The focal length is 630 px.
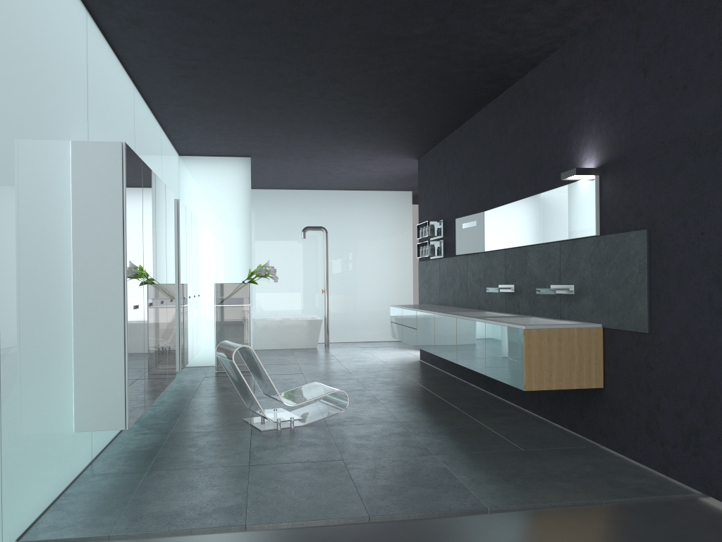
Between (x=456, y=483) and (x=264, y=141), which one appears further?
(x=264, y=141)

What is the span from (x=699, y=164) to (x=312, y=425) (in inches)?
166

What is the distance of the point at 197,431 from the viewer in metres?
6.26

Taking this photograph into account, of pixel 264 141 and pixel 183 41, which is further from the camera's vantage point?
pixel 264 141

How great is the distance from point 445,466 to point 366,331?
34.8 ft

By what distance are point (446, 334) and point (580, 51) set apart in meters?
3.44

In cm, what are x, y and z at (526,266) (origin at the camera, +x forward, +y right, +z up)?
(702, 186, 20)

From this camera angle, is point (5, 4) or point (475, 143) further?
point (475, 143)

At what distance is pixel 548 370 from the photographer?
17.7 feet

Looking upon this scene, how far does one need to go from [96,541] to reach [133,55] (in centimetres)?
471

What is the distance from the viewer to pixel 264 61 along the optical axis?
652 centimetres

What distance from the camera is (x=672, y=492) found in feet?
14.1

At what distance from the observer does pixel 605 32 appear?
17.7 ft

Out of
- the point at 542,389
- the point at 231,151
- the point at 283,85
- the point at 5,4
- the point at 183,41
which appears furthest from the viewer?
the point at 231,151

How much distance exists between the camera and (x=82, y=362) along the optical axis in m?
4.76

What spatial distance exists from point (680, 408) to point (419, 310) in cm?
462

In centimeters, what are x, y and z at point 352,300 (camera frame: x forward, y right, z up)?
(1552, -20, -39)

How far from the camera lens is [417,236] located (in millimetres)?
10914

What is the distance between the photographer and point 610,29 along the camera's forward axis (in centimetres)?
533

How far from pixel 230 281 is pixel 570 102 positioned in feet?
23.1

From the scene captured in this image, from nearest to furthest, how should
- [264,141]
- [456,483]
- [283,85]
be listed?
[456,483], [283,85], [264,141]

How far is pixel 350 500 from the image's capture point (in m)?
4.23

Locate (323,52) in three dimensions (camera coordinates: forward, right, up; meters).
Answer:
(6.28, -0.37, 2.33)
